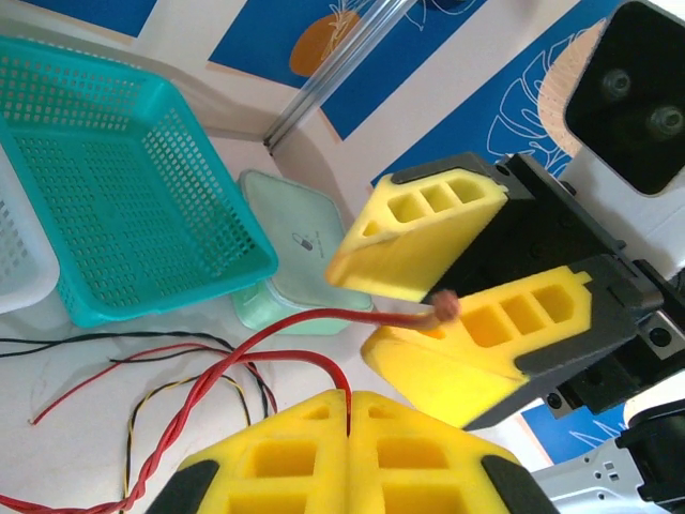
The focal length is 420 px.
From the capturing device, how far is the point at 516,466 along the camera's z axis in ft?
0.202

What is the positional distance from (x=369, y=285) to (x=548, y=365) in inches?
2.36

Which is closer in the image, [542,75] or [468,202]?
[468,202]

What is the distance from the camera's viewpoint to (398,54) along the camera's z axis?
0.819 m

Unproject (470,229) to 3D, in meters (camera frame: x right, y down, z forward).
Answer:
(0.044, -0.009, 0.146)

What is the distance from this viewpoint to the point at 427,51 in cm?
79.1

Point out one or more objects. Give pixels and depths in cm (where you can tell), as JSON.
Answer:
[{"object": "mint lid", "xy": [288, 245], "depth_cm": 64.2}, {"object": "red cable", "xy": [310, 359]}]

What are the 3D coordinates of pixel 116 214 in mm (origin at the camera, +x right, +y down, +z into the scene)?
(-300, -55, 553)

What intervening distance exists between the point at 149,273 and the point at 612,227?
1.714 ft

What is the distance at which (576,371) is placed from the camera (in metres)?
0.115

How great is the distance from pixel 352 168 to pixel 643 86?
0.807 meters

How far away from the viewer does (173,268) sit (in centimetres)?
57.2

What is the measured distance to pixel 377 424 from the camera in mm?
75

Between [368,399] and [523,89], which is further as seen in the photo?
[523,89]

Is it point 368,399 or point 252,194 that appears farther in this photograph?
point 252,194

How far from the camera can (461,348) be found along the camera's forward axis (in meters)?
0.102

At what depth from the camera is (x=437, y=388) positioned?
107 millimetres

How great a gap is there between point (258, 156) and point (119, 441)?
61.8 cm
